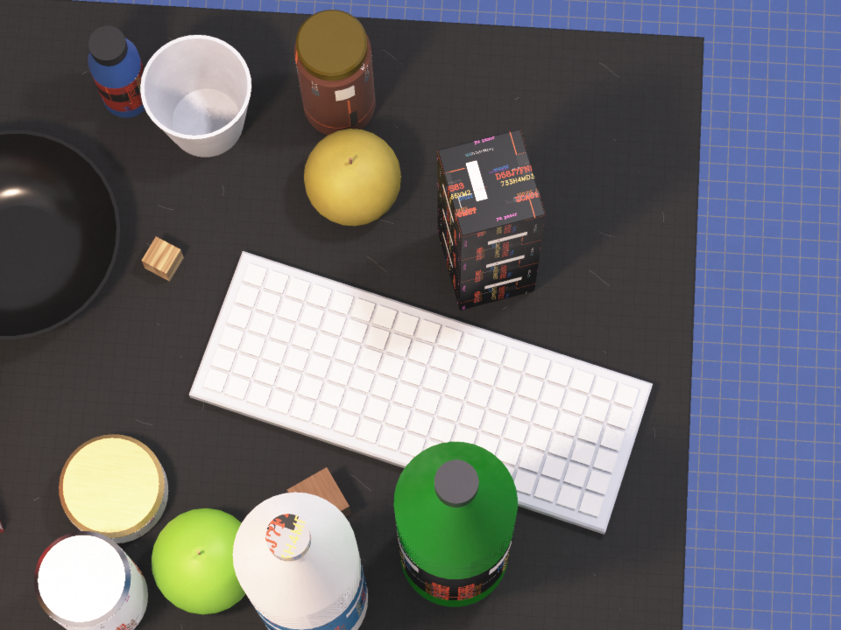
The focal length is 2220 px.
the can seen at [114, 487] camera distance: 178 centimeters
the can seen at [114, 487] ↔ the cube seen at [162, 258] distance: 20 centimeters
the cube seen at [162, 258] depth: 184 centimeters
distance from camera to the box seen at [489, 219]: 165 centimeters
